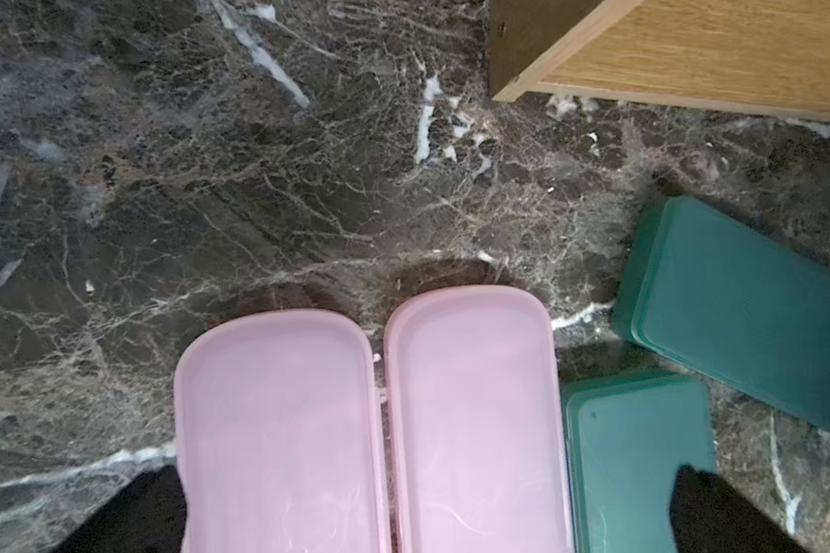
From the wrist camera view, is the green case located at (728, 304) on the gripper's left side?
no
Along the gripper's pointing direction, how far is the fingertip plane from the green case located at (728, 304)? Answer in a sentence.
To be level with the green case located at (728, 304), the gripper must still advance 12.8 cm.
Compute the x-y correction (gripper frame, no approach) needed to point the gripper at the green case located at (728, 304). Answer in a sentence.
Move the gripper 13.8 cm to the right and 5.1 cm down.
